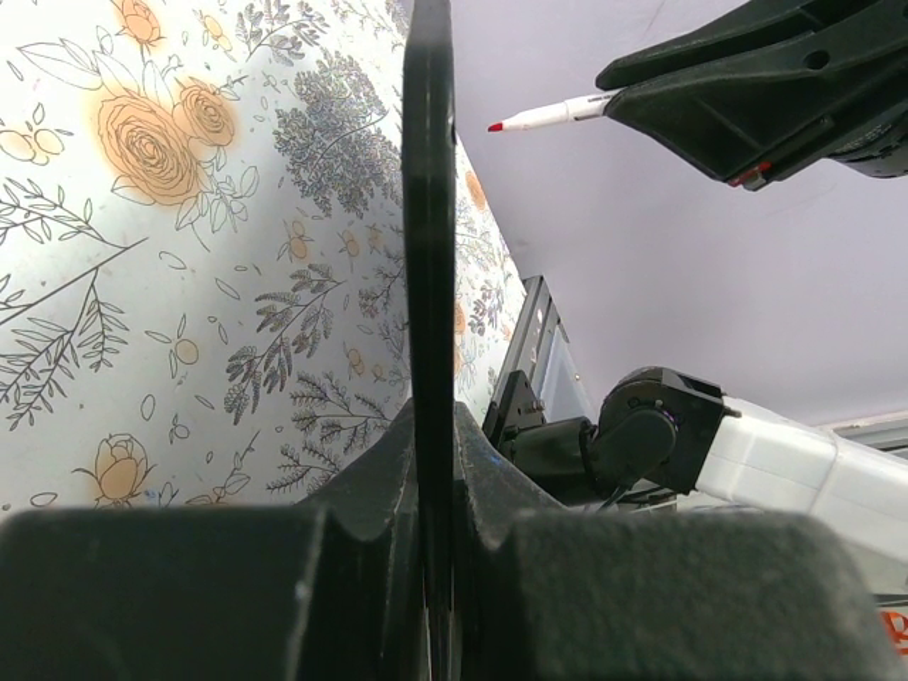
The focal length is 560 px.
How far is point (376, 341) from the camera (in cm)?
30.3
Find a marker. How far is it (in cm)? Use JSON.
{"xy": [588, 107], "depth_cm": 24.1}
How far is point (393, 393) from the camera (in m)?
0.304
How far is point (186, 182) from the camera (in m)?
0.213
